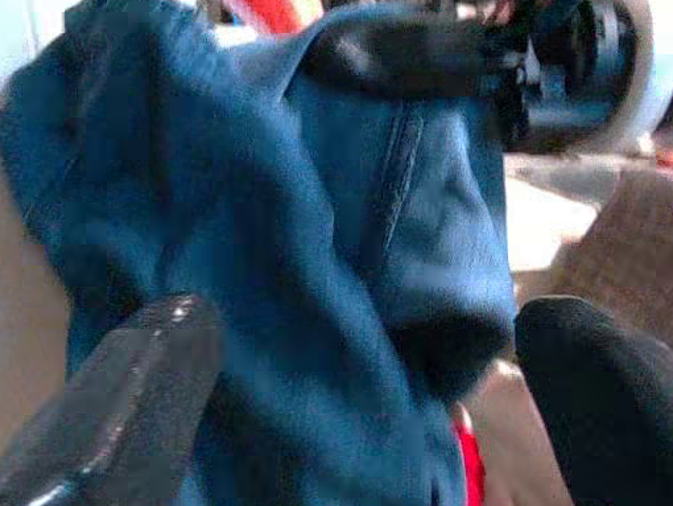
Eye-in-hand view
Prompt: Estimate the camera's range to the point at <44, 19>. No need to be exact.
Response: ~24 centimeters

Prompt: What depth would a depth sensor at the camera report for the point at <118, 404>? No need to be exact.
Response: ~6 centimeters

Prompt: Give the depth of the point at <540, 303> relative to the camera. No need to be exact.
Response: ~9 centimeters

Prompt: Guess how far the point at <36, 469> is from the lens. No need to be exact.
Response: ~6 centimeters

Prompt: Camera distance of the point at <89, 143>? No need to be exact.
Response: ~18 centimeters

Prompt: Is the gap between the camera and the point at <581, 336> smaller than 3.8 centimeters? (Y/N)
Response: N

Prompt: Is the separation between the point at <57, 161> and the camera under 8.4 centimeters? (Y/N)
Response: N

